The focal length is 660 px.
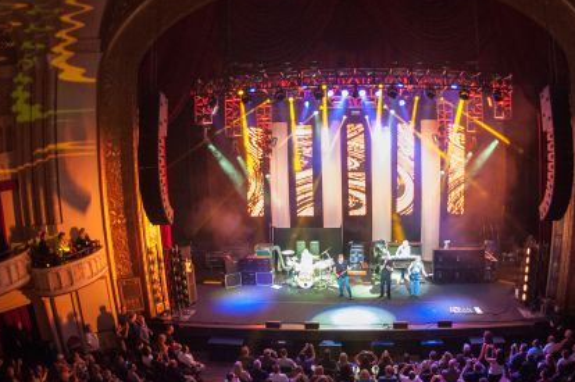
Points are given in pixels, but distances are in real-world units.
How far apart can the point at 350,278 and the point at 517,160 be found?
5.88 meters

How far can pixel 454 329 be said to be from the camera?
43.8 ft

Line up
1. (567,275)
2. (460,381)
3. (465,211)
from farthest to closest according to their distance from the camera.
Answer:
(465,211) > (567,275) > (460,381)

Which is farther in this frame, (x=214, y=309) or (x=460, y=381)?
(x=214, y=309)

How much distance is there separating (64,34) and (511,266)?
12508 mm

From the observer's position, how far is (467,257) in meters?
16.4

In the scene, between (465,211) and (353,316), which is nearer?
(353,316)

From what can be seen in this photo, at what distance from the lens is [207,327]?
46.7ft

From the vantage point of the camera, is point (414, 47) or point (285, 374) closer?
point (285, 374)

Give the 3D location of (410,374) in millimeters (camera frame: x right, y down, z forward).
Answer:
(2099, 3133, 10955)

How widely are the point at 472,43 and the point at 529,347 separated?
271 inches

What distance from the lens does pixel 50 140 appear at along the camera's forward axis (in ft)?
45.9

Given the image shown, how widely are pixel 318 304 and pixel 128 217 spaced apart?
186 inches

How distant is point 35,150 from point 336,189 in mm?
8306

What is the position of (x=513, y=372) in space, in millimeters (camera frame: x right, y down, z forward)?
(4193, 3378, 11768)

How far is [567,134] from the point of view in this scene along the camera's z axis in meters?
13.3

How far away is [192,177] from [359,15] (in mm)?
6813

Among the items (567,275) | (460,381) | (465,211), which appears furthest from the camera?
(465,211)

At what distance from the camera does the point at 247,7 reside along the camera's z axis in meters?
15.3

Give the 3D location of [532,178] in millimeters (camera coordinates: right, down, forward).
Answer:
(6868, -357, 18051)

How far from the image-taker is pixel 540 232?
49.7ft

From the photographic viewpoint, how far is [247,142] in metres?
18.9

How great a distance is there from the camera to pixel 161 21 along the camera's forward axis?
49.1 feet
